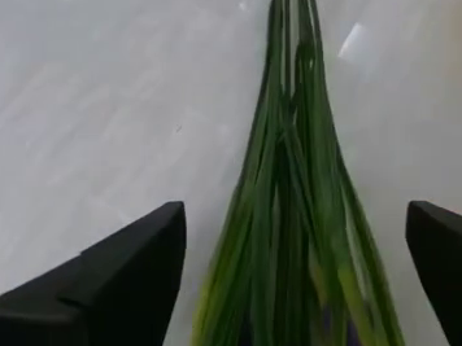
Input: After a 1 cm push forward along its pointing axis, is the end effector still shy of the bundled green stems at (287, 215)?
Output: yes
